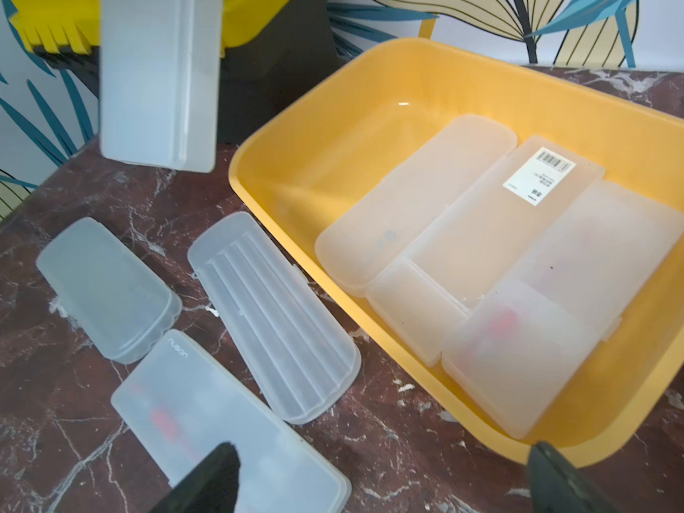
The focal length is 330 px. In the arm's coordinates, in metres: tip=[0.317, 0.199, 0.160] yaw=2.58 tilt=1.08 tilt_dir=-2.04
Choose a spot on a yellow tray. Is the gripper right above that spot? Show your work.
Yellow tray: at (324, 151)
Where the gripper would land: (421, 492)
Offset right in the picture ≈ -0.087 m
Offset up in the picture ≈ 0.304 m
Picture right, in the arm's axes = (cos(yaw), sin(yaw)) = (cos(2.58), sin(2.58)) = (-0.846, 0.533)
Picture up, in the arm's axes = (-sin(yaw), cos(yaw)) = (-0.533, -0.846)
Move = offset right × picture right + offset up × picture up = -0.087 × (-0.846, 0.533) + 0.304 × (-0.533, -0.846) = (-0.088, -0.304) m
Target = tip + move = (0.317, 0.199) + (-0.088, -0.304) = (0.229, -0.105) m
Distance to move = √((-0.088)² + (-0.304)²) = 0.316 m
Lined up (within 0.02 m)? 0.316 ≥ 0.02, so no
